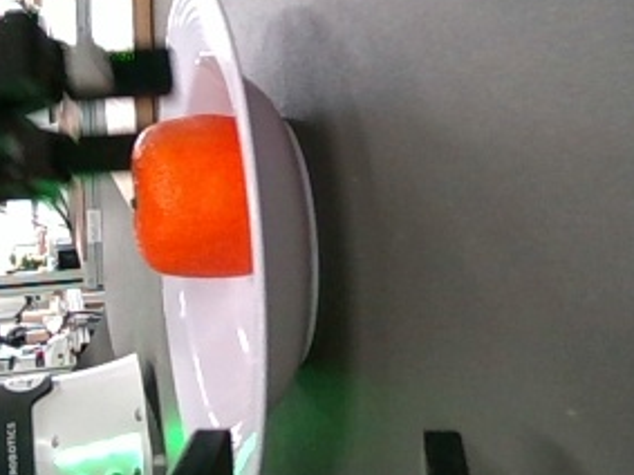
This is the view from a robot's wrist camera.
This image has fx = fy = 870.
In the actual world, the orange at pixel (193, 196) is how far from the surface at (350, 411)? 9.4 centimetres.
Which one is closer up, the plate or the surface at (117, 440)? The plate.
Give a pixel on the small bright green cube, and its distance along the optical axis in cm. Can't see any small bright green cube.
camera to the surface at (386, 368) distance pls 25.7 centimetres.
